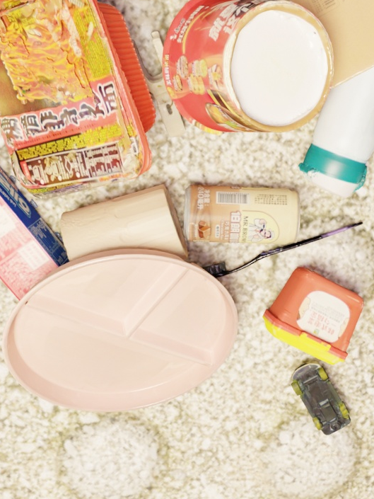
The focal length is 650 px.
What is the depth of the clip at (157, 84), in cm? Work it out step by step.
Edge pixels: (151, 31), (179, 136)
Real size: about 10.8 cm
Size in the image = sqrt((179 - 151)^2 + (136 - 31)^2) = 109 px
Depth = focal length * real size / size in the image = 650 * 10.8 / 109 = 64.4 cm
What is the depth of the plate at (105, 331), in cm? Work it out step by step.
Edge pixels: (5, 330), (237, 330)
Real size: about 23.4 cm
Size in the image = 237 - 5 = 232 px
Depth = focal length * real size / size in the image = 650 * 23.4 / 232 = 65.6 cm
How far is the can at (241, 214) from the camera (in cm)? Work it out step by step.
Edge pixels: (184, 212), (299, 217)
Real size: about 11.9 cm
Size in the image = sqrt((299 - 184)^2 + (217 - 212)^2) = 115 px
Depth = focal length * real size / size in the image = 650 * 11.9 / 115 = 67.3 cm
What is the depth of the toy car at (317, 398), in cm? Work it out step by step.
Edge pixels: (301, 366), (339, 429)
Real size: about 8.5 cm
Size in the image = sqrt((339 - 301)^2 + (429 - 366)^2) = 74 px
Depth = focal length * real size / size in the image = 650 * 8.5 / 74 = 74.7 cm
